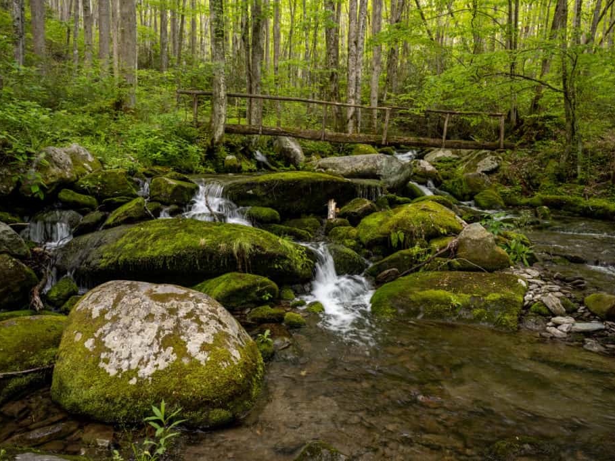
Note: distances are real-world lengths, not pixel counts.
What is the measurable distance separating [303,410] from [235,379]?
681mm

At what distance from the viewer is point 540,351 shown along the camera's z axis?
4.29 metres

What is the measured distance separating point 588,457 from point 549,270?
15.0ft

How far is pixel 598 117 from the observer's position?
11.9m

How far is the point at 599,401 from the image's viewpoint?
3.33m

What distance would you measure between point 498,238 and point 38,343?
763 centimetres

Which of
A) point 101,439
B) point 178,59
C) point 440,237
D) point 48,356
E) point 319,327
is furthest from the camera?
point 178,59

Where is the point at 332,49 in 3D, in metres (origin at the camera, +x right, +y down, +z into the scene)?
(1.14, -8.13, 16.11)

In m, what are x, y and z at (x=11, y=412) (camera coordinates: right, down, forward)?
(-2.46, 1.52, 3.11)

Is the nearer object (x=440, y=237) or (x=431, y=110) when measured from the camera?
(x=440, y=237)

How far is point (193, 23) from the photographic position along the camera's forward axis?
28914 millimetres

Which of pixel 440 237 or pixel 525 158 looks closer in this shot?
pixel 440 237

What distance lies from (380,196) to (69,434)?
878 cm

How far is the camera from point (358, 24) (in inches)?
558

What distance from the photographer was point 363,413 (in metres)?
3.26

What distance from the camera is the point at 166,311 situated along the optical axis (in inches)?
138

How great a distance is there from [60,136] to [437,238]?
8.30 m

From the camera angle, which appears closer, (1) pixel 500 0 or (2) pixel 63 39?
(1) pixel 500 0

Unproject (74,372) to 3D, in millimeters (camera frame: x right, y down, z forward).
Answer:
(-1995, 1215, 3175)

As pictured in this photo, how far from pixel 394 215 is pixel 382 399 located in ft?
15.9

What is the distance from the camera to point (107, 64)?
14719 mm

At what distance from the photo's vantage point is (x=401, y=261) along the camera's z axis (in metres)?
6.58

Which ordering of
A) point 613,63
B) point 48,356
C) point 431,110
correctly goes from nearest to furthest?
point 48,356 → point 613,63 → point 431,110
